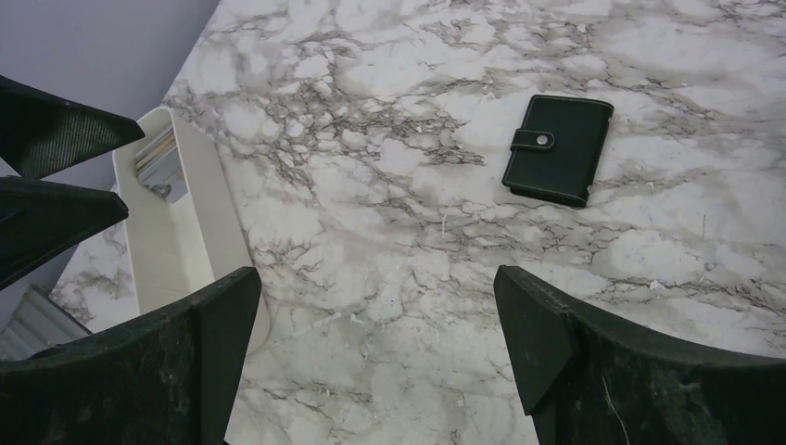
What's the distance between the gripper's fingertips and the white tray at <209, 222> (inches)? 14.2 in in a straight line.
